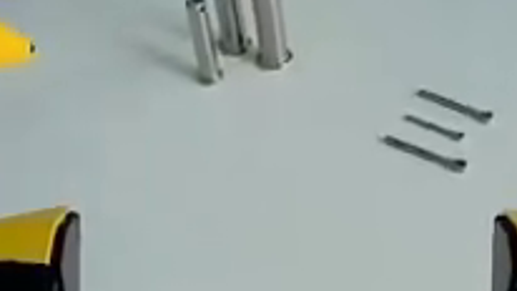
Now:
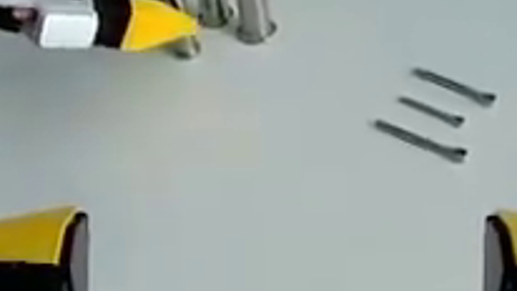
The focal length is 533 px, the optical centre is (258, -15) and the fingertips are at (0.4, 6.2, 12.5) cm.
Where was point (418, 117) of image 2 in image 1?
[422, 132]
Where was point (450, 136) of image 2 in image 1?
[451, 149]
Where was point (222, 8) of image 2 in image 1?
[241, 38]
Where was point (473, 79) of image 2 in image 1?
[471, 99]
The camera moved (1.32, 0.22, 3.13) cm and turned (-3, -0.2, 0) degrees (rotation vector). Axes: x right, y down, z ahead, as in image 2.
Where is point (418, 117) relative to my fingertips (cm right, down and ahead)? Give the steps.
Match in image 1: (422, 132)
Lens distortion: too large to triangulate
Depth ≈ 26.8 cm
Right of the camera ≈ 8.5 cm
Down from the camera ≈ 7.0 cm
From the fingertips = (right, down, depth) - fingertips = (8.5, 7.0, 26.8) - (0.4, 6.2, 12.5) = (8.1, 0.8, 14.3) cm
Is that point where the fingertips would close? no
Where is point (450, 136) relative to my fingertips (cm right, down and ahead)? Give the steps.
Match in image 1: (451, 149)
Lens distortion: too large to triangulate
Depth ≈ 25.1 cm
Right of the camera ≈ 9.8 cm
Down from the camera ≈ 7.7 cm
From the fingertips = (right, down, depth) - fingertips = (9.8, 7.7, 25.1) - (0.4, 6.2, 12.5) = (9.4, 1.5, 12.6) cm
Is that point where the fingertips would close? no
